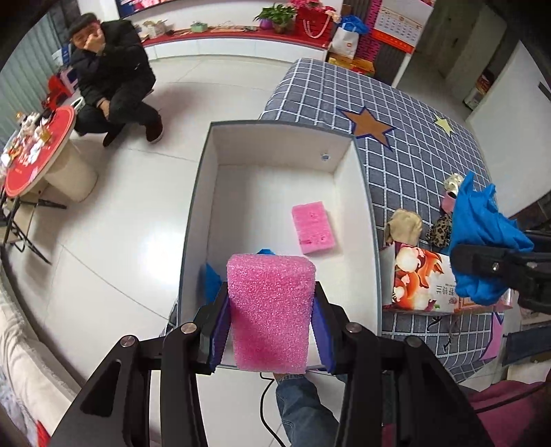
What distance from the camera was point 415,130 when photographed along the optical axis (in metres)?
0.42

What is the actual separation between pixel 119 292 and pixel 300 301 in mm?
996

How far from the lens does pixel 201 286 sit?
0.24 meters

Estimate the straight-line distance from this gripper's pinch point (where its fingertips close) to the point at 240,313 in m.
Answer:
0.03

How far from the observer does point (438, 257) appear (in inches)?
9.66

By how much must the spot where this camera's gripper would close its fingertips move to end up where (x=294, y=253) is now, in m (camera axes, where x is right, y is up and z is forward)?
(0.035, 0.008, 0.167)

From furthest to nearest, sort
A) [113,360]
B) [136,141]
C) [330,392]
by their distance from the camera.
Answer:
[136,141], [330,392], [113,360]

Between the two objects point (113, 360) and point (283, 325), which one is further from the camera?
point (283, 325)

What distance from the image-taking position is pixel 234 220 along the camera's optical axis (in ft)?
1.00

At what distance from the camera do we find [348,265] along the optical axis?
0.28 m

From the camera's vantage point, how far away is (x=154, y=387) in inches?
25.83

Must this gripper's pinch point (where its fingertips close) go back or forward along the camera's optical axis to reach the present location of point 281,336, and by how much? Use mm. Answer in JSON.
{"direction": "back", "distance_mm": 27}

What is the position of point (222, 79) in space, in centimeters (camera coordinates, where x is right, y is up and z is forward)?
(-36.4, 116.8, 125.6)

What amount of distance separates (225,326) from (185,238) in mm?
125

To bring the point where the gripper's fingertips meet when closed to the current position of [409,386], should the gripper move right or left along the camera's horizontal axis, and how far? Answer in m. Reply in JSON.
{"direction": "right", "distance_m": 0.045}

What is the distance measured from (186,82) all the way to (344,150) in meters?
1.64

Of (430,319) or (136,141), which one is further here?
(136,141)

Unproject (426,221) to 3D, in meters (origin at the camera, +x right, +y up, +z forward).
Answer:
(0.307, 0.026, 0.335)

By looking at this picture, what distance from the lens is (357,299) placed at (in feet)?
0.79

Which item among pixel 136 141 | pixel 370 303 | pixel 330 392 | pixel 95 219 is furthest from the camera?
pixel 136 141

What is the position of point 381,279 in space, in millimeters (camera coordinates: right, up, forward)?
(159, -65, 269)

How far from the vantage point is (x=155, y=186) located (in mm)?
940

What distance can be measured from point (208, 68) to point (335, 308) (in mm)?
1973

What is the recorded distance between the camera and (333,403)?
2.175 ft

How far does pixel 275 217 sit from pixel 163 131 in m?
1.17

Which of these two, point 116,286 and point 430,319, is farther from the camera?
point 116,286

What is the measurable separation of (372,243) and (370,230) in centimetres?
1.7
